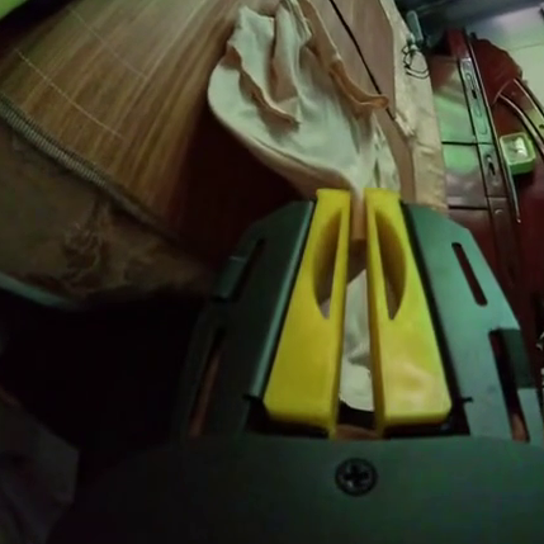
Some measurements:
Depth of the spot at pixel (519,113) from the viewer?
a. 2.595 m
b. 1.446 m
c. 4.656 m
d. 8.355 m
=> a
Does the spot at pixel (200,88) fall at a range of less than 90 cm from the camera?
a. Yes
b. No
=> a
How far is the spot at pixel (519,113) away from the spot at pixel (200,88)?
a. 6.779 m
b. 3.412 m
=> b
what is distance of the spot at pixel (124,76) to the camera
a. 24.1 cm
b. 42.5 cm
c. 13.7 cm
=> b
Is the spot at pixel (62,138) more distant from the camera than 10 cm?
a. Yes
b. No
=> a
